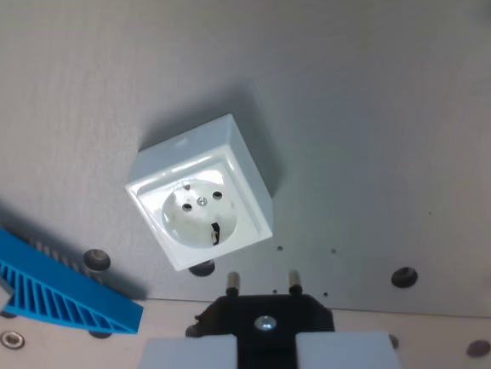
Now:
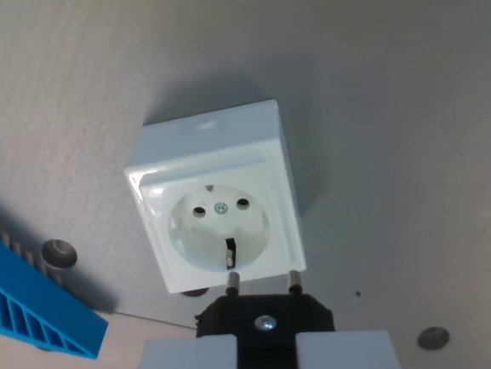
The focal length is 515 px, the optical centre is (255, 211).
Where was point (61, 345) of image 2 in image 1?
[109, 327]
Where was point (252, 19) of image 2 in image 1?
[199, 60]
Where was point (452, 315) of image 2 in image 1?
[413, 257]
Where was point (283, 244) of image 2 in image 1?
[250, 219]
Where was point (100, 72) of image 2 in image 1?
[99, 119]
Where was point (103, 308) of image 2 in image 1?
[138, 296]
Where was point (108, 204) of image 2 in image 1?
[125, 215]
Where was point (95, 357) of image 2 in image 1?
[136, 332]
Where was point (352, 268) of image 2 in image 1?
[322, 232]
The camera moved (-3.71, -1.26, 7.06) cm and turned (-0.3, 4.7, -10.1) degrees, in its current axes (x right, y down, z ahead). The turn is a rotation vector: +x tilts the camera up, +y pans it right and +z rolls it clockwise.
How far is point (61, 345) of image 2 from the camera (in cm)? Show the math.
In image 1: (109, 327)
Lens distortion: small
Without the rotation = (109, 327) rotated by (0.3, -4.7, 10.1) degrees = (44, 296)
Parallax in y = 296 - 345 = -49 px
Pixels from centre = 296 - 211 = 85 px
Depth = (focal length * move down - pixels from centre * move ahead) / parallax = (515 * (-1.26) - 85 * 7.06) / (-49) = (-648.9 - 600.1) / (-49) = -1249 / (-49) = 25.5 cm
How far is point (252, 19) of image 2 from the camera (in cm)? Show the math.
In image 1: (199, 60)
Lens distortion: small
Without the rotation = (199, 60) rotated by (0.3, -4.7, 10.1) degrees = (184, 44)
Parallax in x = 184 - 252 = -68 px
Pixels from centre = 184 - 255 = -71 px
Depth = (focal length * move right - pixels from centre * move ahead) / parallax = (515 * (-3.71) - (-71) * 7.06) / (-68) = (-1910.65 - (-501.26)) / (-68) = -1409.39 / (-68) = 20.7 cm
